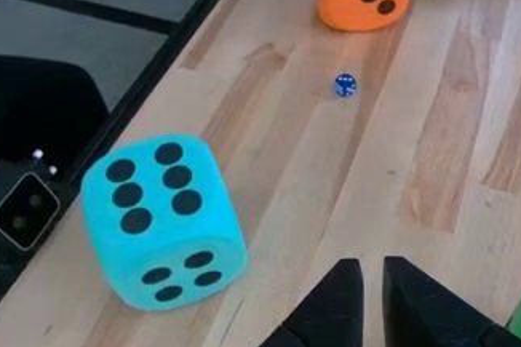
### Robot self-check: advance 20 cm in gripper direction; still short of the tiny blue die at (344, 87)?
Yes

